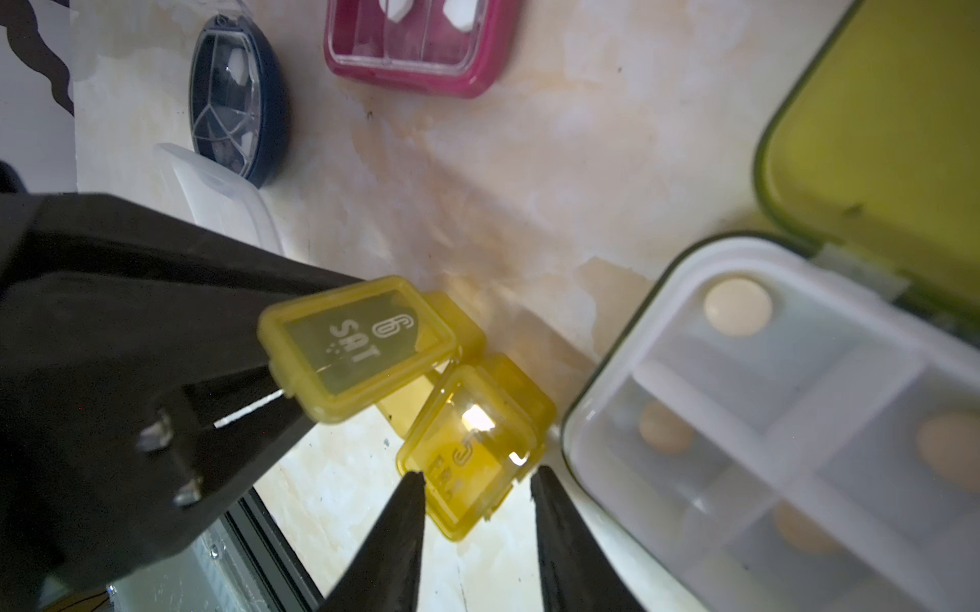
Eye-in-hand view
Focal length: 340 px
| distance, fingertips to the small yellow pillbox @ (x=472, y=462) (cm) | 1.0 |
